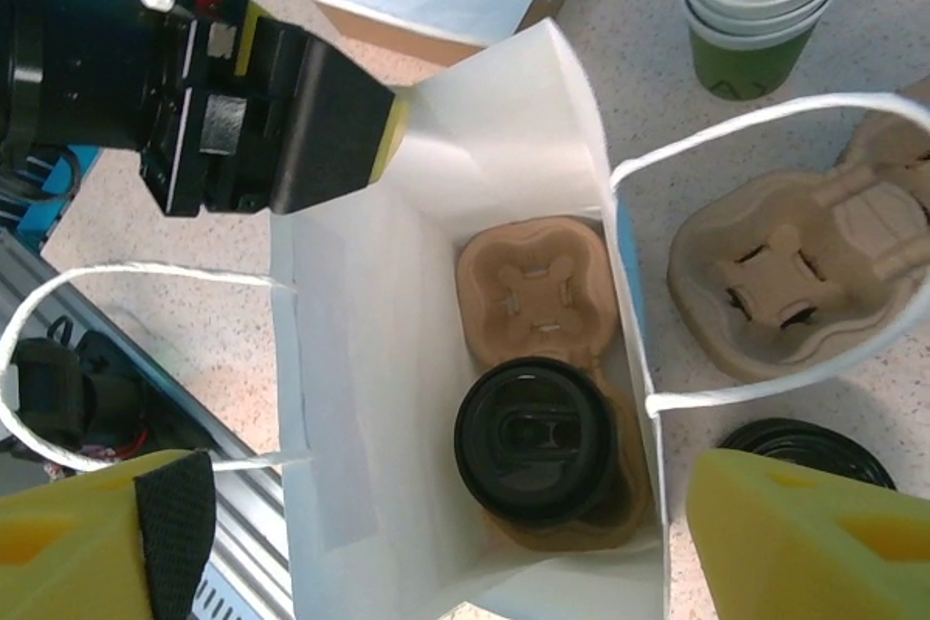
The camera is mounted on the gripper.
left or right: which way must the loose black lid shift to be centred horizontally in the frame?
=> left
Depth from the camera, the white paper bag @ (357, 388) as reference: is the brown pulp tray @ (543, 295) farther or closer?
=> farther
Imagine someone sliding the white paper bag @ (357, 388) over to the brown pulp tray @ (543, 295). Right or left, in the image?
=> right
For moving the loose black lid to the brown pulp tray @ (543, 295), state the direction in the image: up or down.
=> up
